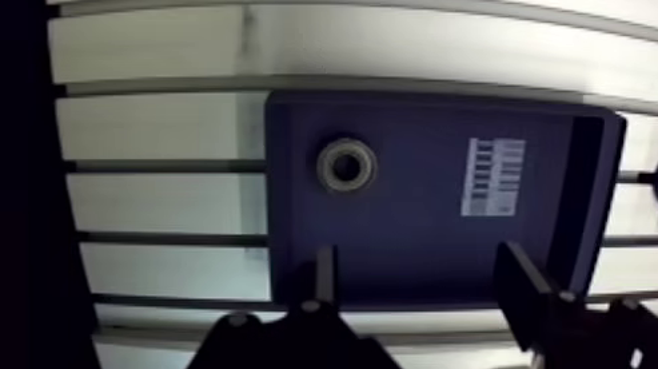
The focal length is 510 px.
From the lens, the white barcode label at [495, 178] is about 11.9in away.
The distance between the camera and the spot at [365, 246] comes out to 12.5in.
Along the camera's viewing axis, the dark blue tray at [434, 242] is 12.5in out.
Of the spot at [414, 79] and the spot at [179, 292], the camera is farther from the spot at [179, 292].
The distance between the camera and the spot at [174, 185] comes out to 12.0in.
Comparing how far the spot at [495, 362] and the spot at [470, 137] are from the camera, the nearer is the spot at [470, 137].
